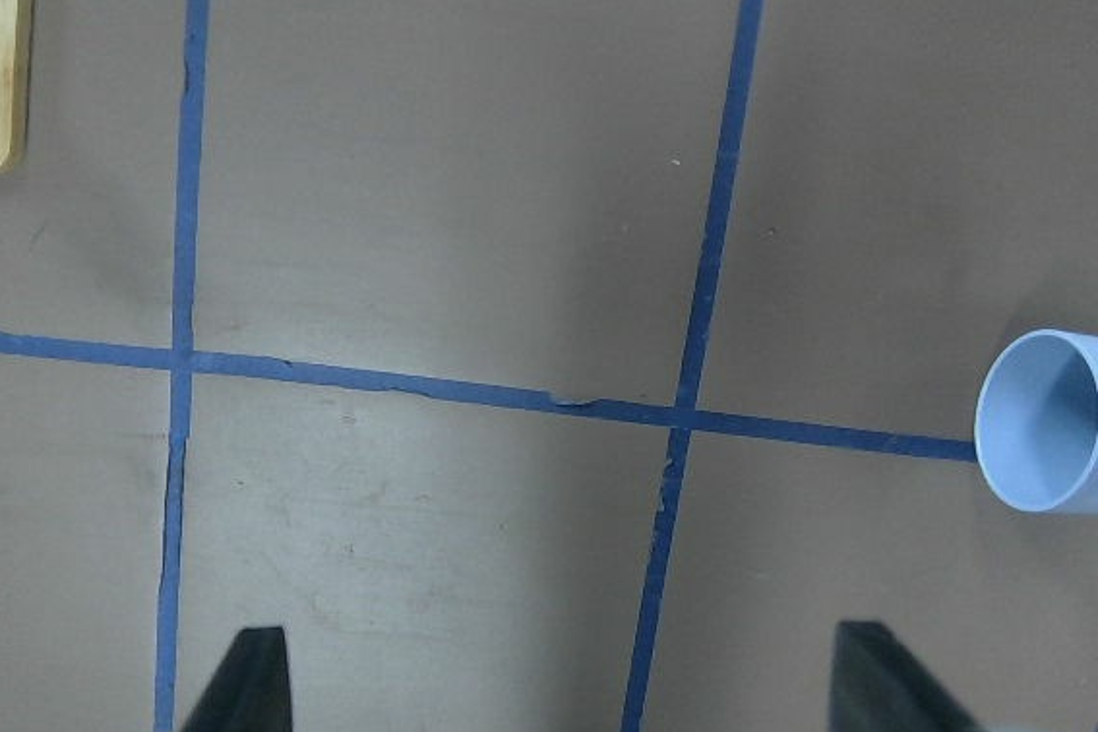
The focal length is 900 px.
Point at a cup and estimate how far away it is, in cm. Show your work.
Position in the image: (1035, 428)
Edge pixels: (1036, 332), (1036, 512)
Apparent span = 512 - 332 = 180 px
Physical span ≈ 8.1 cm
Depth = focal length * physical span / apparent span = 900 * 8.1 / 180 = 40.5 cm
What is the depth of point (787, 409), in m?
0.43
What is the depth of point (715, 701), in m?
0.45
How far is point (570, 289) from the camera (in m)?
0.42
